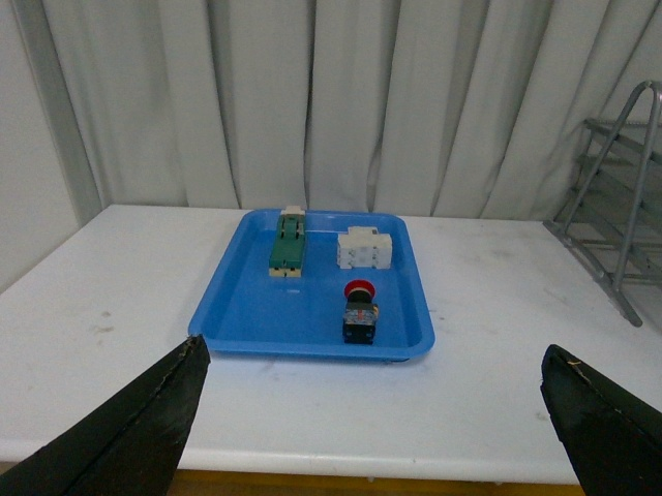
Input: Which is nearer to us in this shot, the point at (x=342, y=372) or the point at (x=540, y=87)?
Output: The point at (x=342, y=372).
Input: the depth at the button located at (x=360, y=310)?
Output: ~0.461 m.
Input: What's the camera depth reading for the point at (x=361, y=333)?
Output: ~0.451 m.
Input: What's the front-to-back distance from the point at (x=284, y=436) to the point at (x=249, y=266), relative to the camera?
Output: ~0.225 m.
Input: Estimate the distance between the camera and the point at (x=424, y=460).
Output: ~0.351 m.
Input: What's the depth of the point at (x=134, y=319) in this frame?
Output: ~0.493 m.
